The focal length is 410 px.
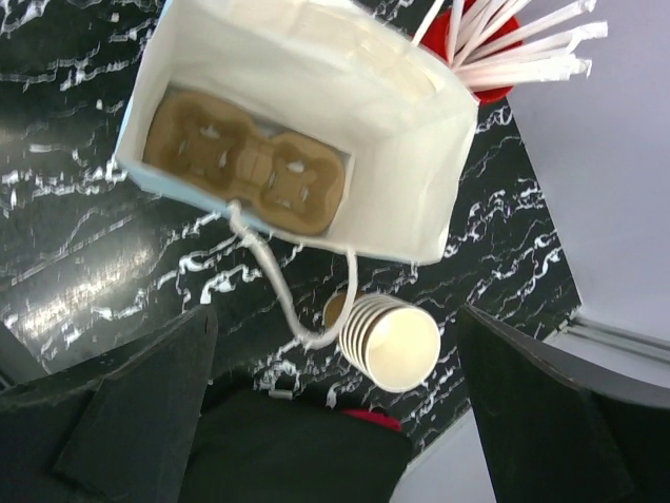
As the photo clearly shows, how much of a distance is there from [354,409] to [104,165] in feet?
1.442

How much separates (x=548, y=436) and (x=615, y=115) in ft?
1.863

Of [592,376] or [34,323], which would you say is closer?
[592,376]

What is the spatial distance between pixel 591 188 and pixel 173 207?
57.7 centimetres

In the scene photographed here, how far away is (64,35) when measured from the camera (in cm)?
41.3

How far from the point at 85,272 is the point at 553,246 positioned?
2.274 feet

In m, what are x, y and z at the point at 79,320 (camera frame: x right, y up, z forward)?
(-0.275, -0.074, 0.442)

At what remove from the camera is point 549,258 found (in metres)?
0.699

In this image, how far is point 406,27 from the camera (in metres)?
0.555

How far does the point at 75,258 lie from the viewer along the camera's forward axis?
43.5 centimetres

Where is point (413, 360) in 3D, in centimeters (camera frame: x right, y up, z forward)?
(8.6, -11.9, 45.0)

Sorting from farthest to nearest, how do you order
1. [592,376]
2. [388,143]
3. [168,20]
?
[388,143]
[168,20]
[592,376]

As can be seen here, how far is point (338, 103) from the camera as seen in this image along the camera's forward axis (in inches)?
14.97

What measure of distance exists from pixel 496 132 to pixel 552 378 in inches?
24.49

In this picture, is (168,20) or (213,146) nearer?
(168,20)

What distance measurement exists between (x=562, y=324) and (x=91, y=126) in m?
0.770

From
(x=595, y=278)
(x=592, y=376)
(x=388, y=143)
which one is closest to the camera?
(x=592, y=376)

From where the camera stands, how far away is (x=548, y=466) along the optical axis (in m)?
0.082

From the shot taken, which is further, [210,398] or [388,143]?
[210,398]

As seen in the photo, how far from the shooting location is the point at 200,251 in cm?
48.2

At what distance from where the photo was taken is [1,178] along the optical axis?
1.328 feet

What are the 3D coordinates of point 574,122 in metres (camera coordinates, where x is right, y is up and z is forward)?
(0.330, 0.177, 0.562)

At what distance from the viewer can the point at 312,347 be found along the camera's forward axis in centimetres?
54.9
